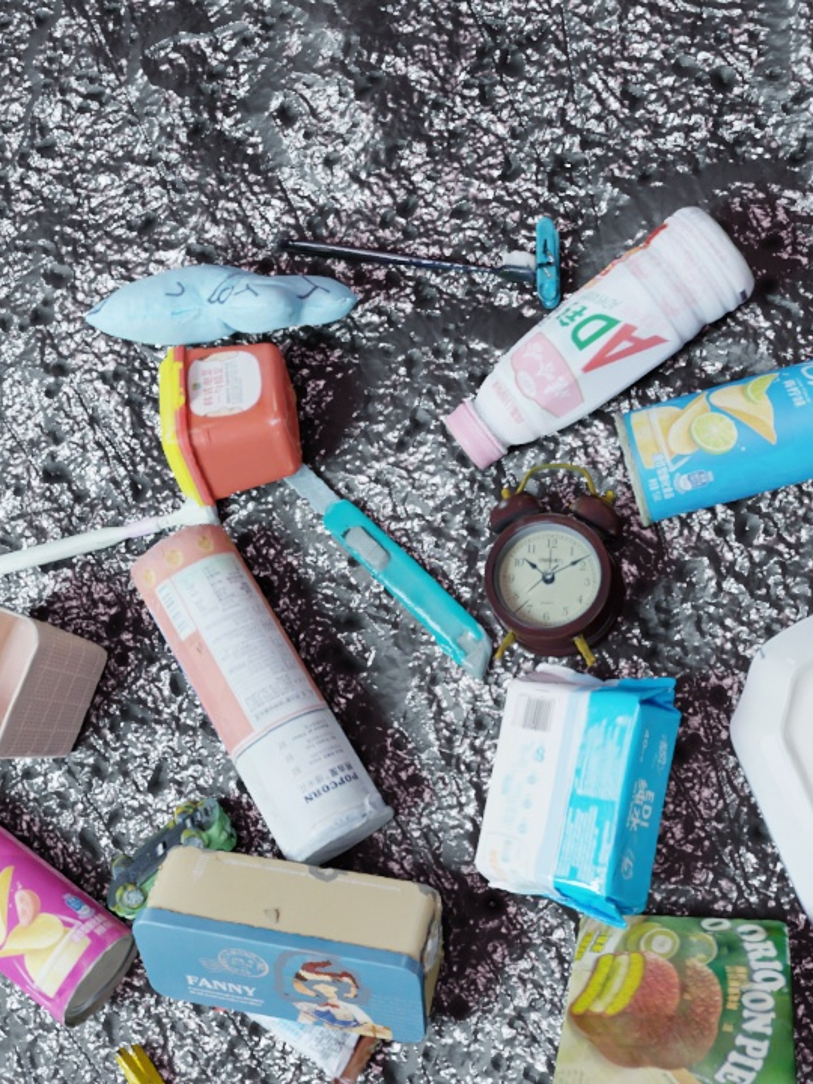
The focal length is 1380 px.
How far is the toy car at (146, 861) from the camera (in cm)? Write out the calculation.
Edges: (106, 901), (228, 815)
Physical span across the view ≈ 9.3 cm
Span in the image = sqrt((228 - 106)^2 + (901 - 815)^2) = 149 px
Distance from the camera = focal length * physical span / span in the image = 1380 * 9.3 / 149 = 86.1 cm
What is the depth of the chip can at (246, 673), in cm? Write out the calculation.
Edges: (163, 539), (347, 850)
Physical span across the view ≈ 22.2 cm
Span in the image = sqrt((347 - 163)^2 + (850 - 539)^2) = 361 px
Distance from the camera = focal length * physical span / span in the image = 1380 * 22.2 / 361 = 84.9 cm
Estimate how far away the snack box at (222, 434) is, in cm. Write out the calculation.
Edges: (215, 346), (214, 504)
Physical span across the view ≈ 10.0 cm
Span in the image = sqrt((215 - 214)^2 + (504 - 346)^2) = 158 px
Distance from the camera = focal length * physical span / span in the image = 1380 * 10.0 / 158 = 87.3 cm
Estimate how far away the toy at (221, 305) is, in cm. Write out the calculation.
Edges: (87, 322), (340, 282)
Physical span across the view ≈ 16.6 cm
Span in the image = sqrt((340 - 87)^2 + (322 - 282)^2) = 256 px
Distance from the camera = focal length * physical span / span in the image = 1380 * 16.6 / 256 = 89.5 cm
